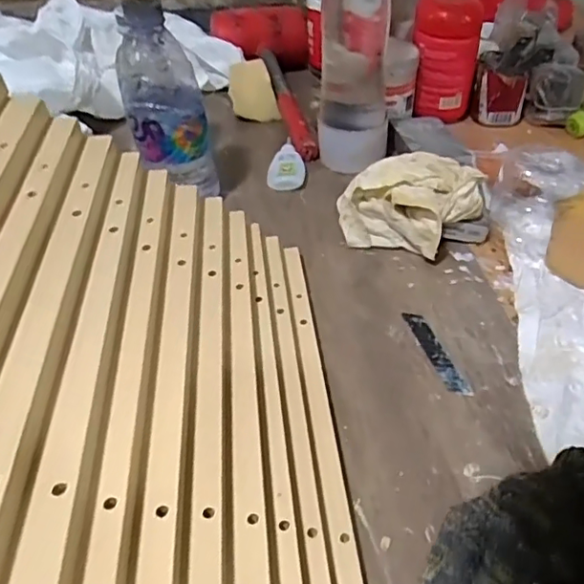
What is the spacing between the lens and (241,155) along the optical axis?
0.715 meters

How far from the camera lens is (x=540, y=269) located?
1.714 ft

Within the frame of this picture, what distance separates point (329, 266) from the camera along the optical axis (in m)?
0.547

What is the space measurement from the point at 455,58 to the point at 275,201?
0.284 meters

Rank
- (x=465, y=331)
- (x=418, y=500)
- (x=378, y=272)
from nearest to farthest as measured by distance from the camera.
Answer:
(x=418, y=500) → (x=465, y=331) → (x=378, y=272)

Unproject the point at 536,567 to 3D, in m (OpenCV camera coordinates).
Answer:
(0.116, 0.131, 0.242)

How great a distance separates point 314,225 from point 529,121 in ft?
1.162

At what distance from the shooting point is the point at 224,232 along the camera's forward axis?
0.488m

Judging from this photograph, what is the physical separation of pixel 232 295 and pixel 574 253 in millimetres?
306

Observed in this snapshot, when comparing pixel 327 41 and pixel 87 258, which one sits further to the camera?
pixel 327 41

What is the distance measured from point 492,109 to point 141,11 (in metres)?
0.433

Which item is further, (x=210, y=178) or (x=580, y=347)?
(x=210, y=178)

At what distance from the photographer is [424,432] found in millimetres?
410

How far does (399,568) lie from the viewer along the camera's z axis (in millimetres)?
333

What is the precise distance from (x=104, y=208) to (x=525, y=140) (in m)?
0.555

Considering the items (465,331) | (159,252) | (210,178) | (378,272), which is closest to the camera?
(159,252)

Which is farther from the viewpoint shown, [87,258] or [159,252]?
[159,252]

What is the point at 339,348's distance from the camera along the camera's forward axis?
1.521 feet

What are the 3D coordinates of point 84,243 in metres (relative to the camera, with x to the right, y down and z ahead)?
(-0.127, -0.028, 0.385)

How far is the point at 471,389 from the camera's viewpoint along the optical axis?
0.432m

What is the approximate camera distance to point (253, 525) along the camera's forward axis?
12.06 inches

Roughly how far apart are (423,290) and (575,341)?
145 mm

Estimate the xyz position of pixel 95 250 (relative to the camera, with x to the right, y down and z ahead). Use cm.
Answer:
(-12.1, -2.4, 38.7)
